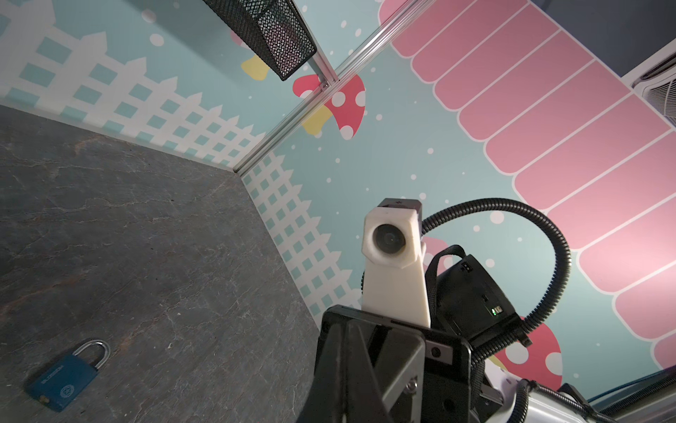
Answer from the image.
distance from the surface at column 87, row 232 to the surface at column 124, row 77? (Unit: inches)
11.2 in
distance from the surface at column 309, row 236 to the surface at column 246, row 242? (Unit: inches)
7.8 in
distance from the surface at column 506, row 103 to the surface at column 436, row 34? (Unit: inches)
10.7 in
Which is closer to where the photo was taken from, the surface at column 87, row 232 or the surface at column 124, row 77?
the surface at column 87, row 232
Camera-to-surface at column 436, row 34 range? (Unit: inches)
26.5 in
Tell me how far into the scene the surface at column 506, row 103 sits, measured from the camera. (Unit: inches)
23.7 in
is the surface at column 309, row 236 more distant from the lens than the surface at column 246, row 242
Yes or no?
yes
